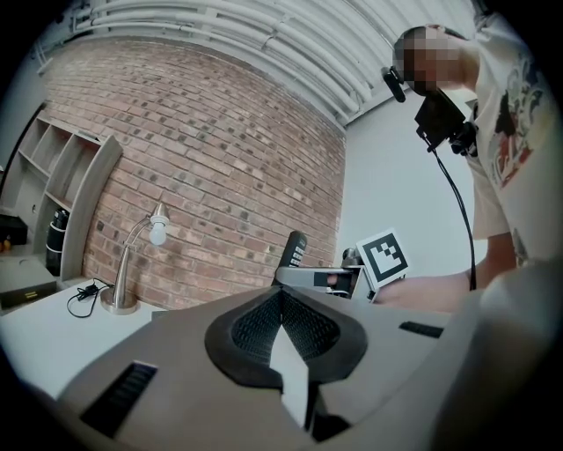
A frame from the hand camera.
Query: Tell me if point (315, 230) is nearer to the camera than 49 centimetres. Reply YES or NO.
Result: NO
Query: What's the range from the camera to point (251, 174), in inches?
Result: around 26.1 inches
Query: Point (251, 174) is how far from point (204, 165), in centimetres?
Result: around 23.6 centimetres
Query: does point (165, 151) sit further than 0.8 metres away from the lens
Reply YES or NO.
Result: NO
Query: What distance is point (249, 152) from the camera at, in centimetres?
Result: around 66.9 centimetres
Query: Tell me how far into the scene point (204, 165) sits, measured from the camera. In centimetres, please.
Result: around 54.7 centimetres
